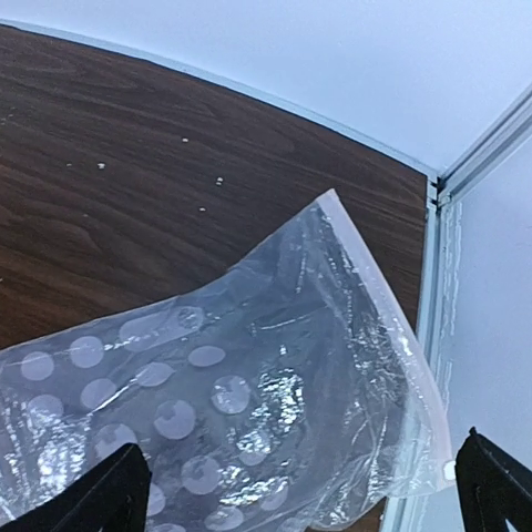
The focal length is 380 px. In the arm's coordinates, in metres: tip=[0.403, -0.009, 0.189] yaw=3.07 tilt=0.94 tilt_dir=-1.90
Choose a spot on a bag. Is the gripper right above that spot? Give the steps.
Bag: at (237, 410)
Spot straight below the gripper: (228, 452)
Error right in the image ≈ 0.005 m
Error up in the image ≈ 0.028 m
Image right, in the arm's axes = (cos(yaw), sin(yaw)) = (cos(3.07), sin(3.07)) = (-0.997, 0.072)
Image up, in the arm's axes = (-sin(yaw), cos(yaw)) = (-0.072, -0.997)
Move = error right * image right + error up * image up = 0.005 * (-0.997, 0.072) + 0.028 * (-0.072, -0.997) = (-0.007, -0.028) m
New position = tip + move = (0.403, -0.009) + (-0.007, -0.028) = (0.396, -0.037) m
Length of the move = sqrt((-0.007)^2 + (-0.028)^2) = 0.029 m
Lined up (within 0.02 m)? 0.029 >= 0.02, so no
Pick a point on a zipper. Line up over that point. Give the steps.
Zipper: at (387, 316)
Spot straight below the gripper: (228, 452)
Error right in the image ≈ 0.106 m
Error up in the image ≈ 0.094 m
Image right, in the arm's axes = (cos(yaw), sin(yaw)) = (cos(3.07), sin(3.07)) = (-0.997, 0.072)
Image up, in the arm's axes = (-sin(yaw), cos(yaw)) = (-0.072, -0.997)
Move = error right * image right + error up * image up = 0.106 * (-0.997, 0.072) + 0.094 * (-0.072, -0.997) = (-0.112, -0.086) m
New position = tip + move = (0.403, -0.009) + (-0.112, -0.086) = (0.291, -0.095) m
Length of the move = sqrt((-0.112)^2 + (-0.086)^2) = 0.141 m
Lined up already (within 0.02 m)? 0.141 >= 0.02, so no
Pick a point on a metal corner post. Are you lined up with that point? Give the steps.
Metal corner post: at (525, 105)
Spot straight below the gripper: (228, 452)
Error right in the image ≈ 0.263 m
Error up in the image ≈ 0.301 m
Image right, in the arm's axes = (cos(yaw), sin(yaw)) = (cos(3.07), sin(3.07)) = (-0.997, 0.072)
Image up, in the arm's axes = (-sin(yaw), cos(yaw)) = (-0.072, -0.997)
Move = error right * image right + error up * image up = 0.263 * (-0.997, 0.072) + 0.301 * (-0.072, -0.997) = (-0.284, -0.281) m
New position = tip + move = (0.403, -0.009) + (-0.284, -0.281) = (0.119, -0.290) m
Length of the move = sqrt((-0.284)^2 + (-0.281)^2) = 0.400 m
Lined up (within 0.02 m)? 0.400 >= 0.02, so no
